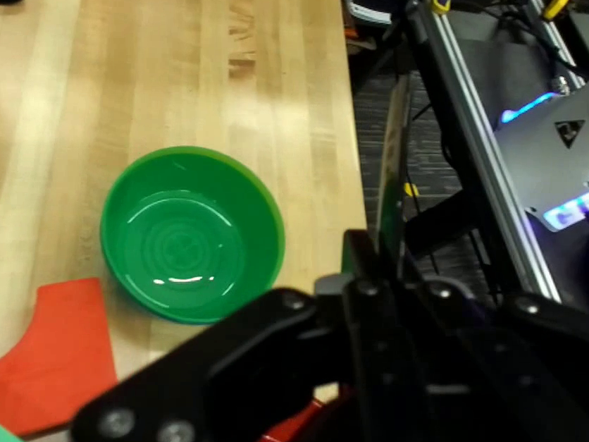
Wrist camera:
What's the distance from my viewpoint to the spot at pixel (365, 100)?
86.0 inches

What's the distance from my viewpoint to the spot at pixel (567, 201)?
27.1 inches

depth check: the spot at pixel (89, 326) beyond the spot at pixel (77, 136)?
No

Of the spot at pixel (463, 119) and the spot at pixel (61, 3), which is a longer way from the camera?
The spot at pixel (463, 119)

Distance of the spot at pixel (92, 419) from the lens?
3.3 inches

